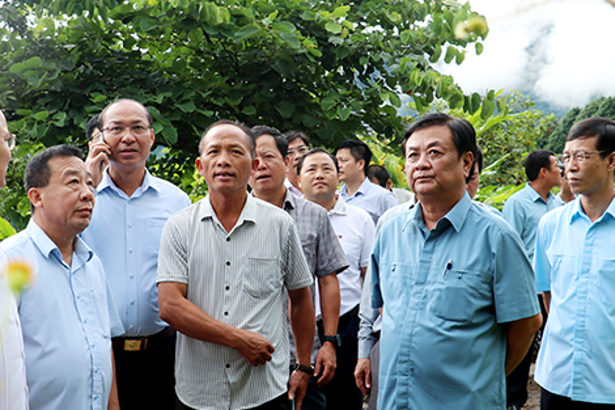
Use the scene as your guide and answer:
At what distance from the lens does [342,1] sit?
6.24 metres

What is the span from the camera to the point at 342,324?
453 centimetres

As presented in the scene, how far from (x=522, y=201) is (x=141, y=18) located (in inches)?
130

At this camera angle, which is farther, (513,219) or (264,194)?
(513,219)

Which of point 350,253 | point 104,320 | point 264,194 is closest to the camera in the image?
point 104,320

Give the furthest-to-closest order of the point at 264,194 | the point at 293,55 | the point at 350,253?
the point at 293,55
the point at 350,253
the point at 264,194

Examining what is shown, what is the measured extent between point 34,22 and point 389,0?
2954 mm

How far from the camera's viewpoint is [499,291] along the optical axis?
2.76 m

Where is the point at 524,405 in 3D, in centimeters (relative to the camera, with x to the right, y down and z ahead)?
(188, 175, 641)

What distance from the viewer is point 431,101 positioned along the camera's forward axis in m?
6.11

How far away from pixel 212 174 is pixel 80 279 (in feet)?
2.36

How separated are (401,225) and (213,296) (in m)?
0.84

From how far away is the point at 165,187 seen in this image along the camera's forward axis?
142 inches

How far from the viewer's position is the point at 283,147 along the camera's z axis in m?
4.24

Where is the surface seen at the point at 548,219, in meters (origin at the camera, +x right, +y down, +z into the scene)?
(1.21, 0.07, 3.72)

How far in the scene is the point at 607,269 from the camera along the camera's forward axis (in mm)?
3202

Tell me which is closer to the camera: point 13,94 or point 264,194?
point 264,194

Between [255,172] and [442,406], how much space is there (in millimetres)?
1775

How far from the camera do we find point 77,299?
2741mm

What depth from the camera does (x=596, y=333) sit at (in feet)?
10.3

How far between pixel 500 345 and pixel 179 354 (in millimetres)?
1328

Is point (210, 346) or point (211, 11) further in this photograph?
point (211, 11)

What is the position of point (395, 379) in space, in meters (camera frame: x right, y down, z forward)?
(0.34, 0.68, 2.84)
